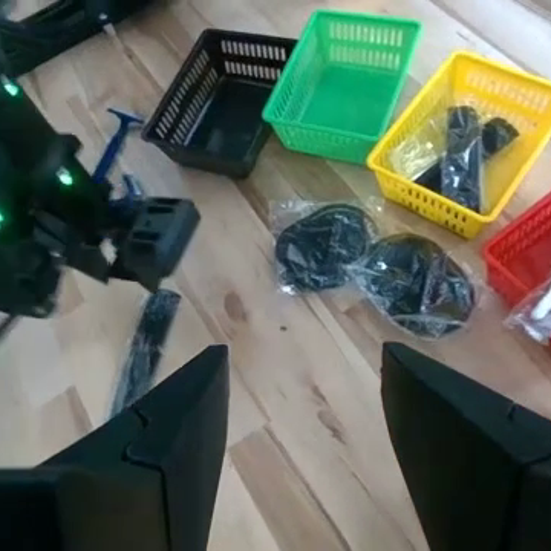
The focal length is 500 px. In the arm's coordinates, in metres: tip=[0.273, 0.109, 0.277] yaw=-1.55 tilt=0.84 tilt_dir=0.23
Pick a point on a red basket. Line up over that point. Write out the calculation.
Red basket: pixel (522, 251)
Going straight down, the gripper lands at: (364, 472)
Gap right in the image ≈ 0.144 m
Gap up in the image ≈ 0.169 m
Image right, in the arm's axes = (cos(yaw), sin(yaw)) = (cos(-1.55), sin(-1.55)) = (0.021, -1.000)
Image up, in the arm's axes = (-sin(yaw), cos(yaw)) = (1.000, 0.021)
Move = gap right · image right + gap up · image up = 0.144 · (0.021, -1.000) + 0.169 · (1.000, 0.021) = (0.172, -0.140) m
Target = tip + move = (0.273, 0.109) + (0.172, -0.140) = (0.445, -0.031) m
Distance to move = √(0.172² + (-0.140)²) = 0.222 m
Already lined up (within 0.02 m)? 0.222 ≥ 0.02, so no
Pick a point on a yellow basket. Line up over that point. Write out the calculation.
Yellow basket: pixel (475, 83)
Going straight down, the gripper lands at: (364, 472)
Gap right in the image ≈ 0.130 m
Gap up in the image ≈ 0.331 m
Image right, in the arm's axes = (cos(yaw), sin(yaw)) = (cos(-1.55), sin(-1.55)) = (0.021, -1.000)
Image up, in the arm's axes = (-sin(yaw), cos(yaw)) = (1.000, 0.021)
Move = gap right · image right + gap up · image up = 0.130 · (0.021, -1.000) + 0.331 · (1.000, 0.021) = (0.334, -0.123) m
Target = tip + move = (0.273, 0.109) + (0.334, -0.123) = (0.607, -0.014) m
Distance to move = √(0.334² + (-0.123)²) = 0.356 m
Already lined up (within 0.02 m)? 0.356 ≥ 0.02, so no
